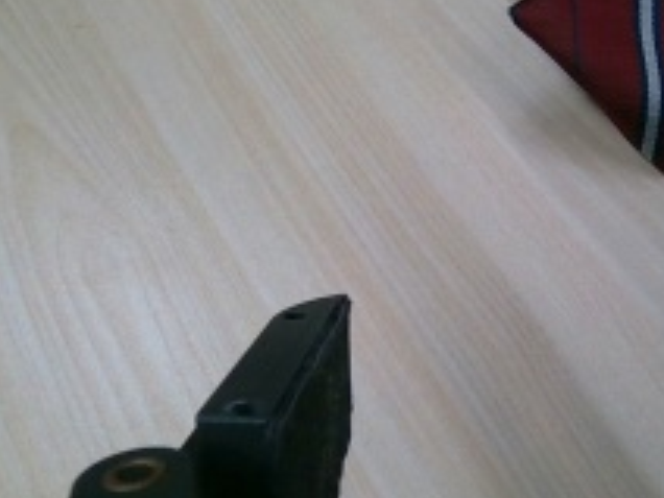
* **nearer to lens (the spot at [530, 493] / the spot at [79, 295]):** the spot at [530, 493]
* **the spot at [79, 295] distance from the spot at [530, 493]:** 5.4 inches
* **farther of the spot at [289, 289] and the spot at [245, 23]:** the spot at [245, 23]
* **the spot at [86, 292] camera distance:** 8.2 inches
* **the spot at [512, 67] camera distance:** 7.8 inches
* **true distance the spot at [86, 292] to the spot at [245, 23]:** 3.8 inches
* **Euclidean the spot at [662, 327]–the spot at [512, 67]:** 3.5 inches
